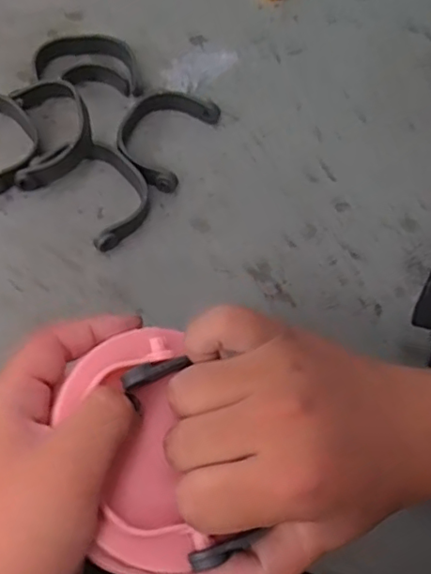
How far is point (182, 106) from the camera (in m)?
0.385
